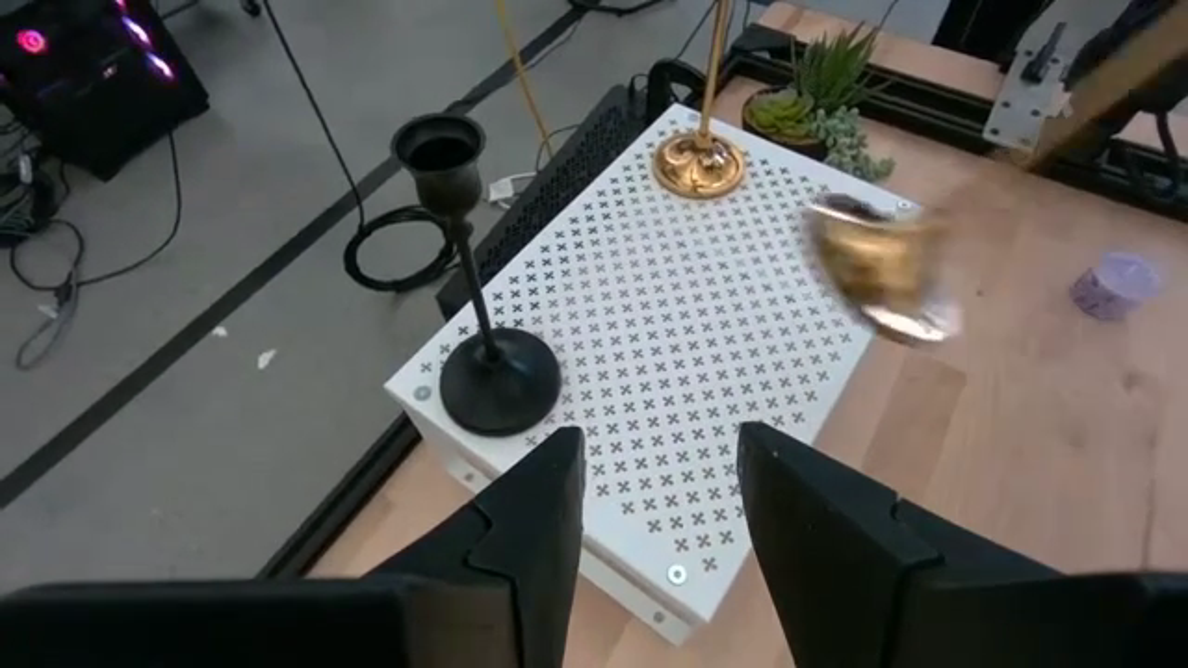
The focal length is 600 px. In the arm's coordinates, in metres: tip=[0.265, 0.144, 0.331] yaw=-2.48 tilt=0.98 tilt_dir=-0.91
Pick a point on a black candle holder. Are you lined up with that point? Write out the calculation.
Black candle holder: pixel (479, 353)
Where the gripper would land if lowered vertically: below the picture
Gap right in the picture ≈ -0.078 m
Gap up in the picture ≈ 0.143 m
Picture right, in the arm's axes = (cos(yaw), sin(yaw)) = (cos(-2.48), sin(-2.48)) = (-0.789, -0.614)
Picture up, in the arm's axes = (-sin(yaw), cos(yaw)) = (0.614, -0.789)
Move = gap right · picture right + gap up · picture up = -0.078 · (-0.789, -0.614) + 0.143 · (0.614, -0.789) = (0.149, -0.065) m
Target = tip + move = (0.265, 0.144) + (0.149, -0.065) = (0.414, 0.079) m
Distance to move = √(0.149² + (-0.065)²) = 0.163 m
Lined up (within 0.02 m)? 0.163 ≥ 0.02, so no
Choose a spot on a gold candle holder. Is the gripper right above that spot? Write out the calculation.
Gold candle holder: pixel (700, 156)
Where the gripper would land if lowered vertically: below the picture
Gap right in the picture ≈ 0.061 m
Gap up in the picture ≈ 0.310 m
Picture right, in the arm's axes = (cos(yaw), sin(yaw)) = (cos(-2.48), sin(-2.48)) = (-0.789, -0.614)
Picture up, in the arm's axes = (-sin(yaw), cos(yaw)) = (0.614, -0.789)
Move = gap right · picture right + gap up · picture up = 0.061 · (-0.789, -0.614) + 0.310 · (0.614, -0.789) = (0.142, -0.282) m
Target = tip + move = (0.265, 0.144) + (0.142, -0.282) = (0.407, -0.138) m
Distance to move = √(0.142² + (-0.282)²) = 0.316 m
Lined up (within 0.02 m)? 0.316 ≥ 0.02, so no
